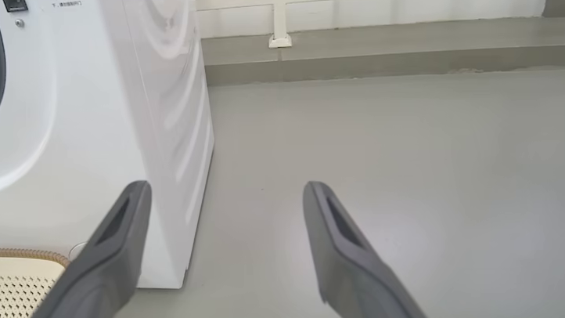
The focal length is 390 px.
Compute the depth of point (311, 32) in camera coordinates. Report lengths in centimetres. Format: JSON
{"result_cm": 133.9}

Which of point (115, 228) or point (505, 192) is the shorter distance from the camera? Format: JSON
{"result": "point (115, 228)"}

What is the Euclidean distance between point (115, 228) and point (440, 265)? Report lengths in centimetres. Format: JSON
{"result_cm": 63.1}

